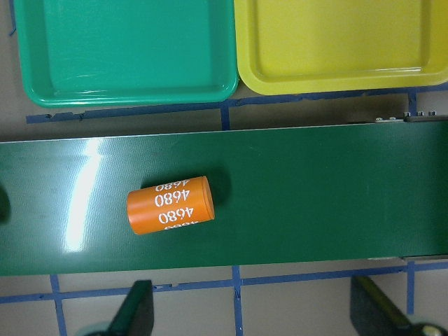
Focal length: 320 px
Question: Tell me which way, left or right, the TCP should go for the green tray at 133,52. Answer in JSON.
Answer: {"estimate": "left"}

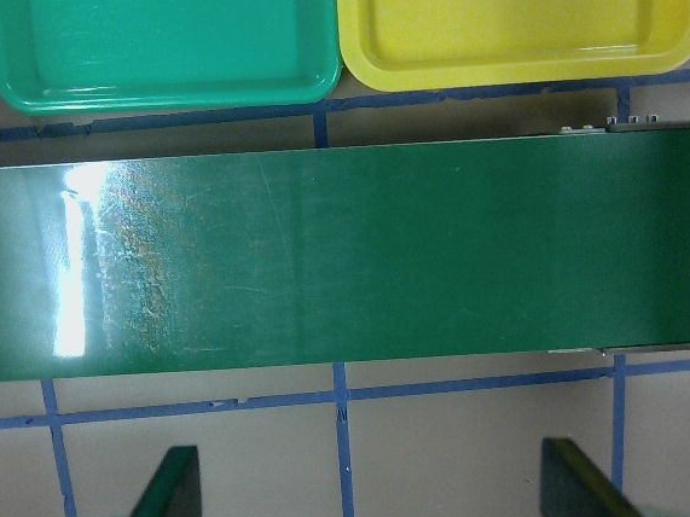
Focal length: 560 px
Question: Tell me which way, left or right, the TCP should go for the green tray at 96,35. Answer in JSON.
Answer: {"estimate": "left"}

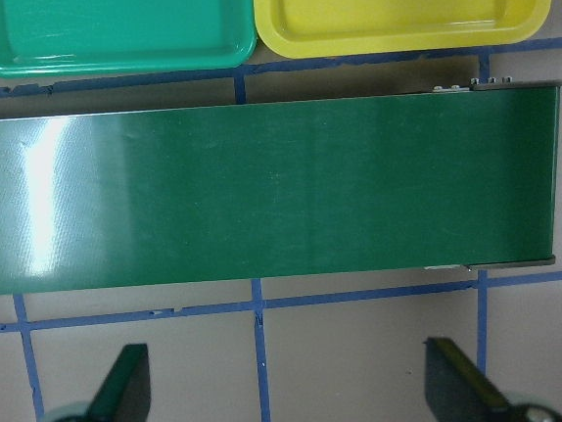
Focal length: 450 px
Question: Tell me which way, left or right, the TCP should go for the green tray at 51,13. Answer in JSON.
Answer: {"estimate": "left"}

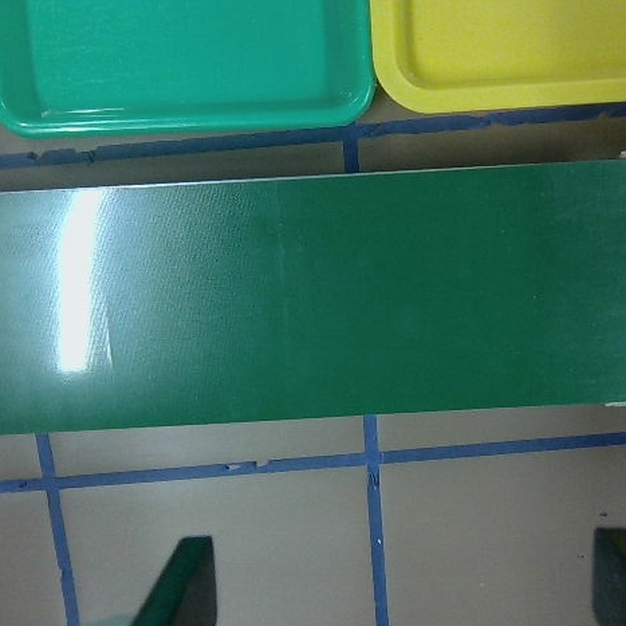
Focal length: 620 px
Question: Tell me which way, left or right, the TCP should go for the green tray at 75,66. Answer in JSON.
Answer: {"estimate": "left"}

